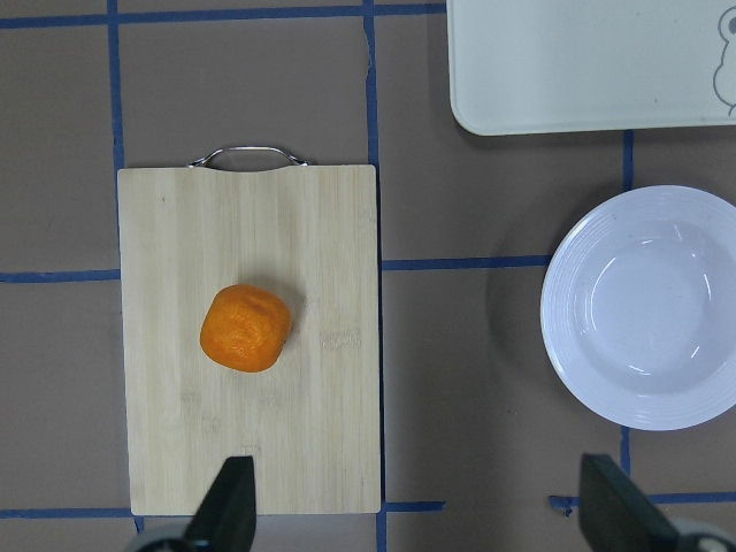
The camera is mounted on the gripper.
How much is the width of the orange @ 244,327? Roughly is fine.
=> Just about 7 cm.
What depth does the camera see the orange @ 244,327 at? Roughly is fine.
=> Roughly 44 cm.
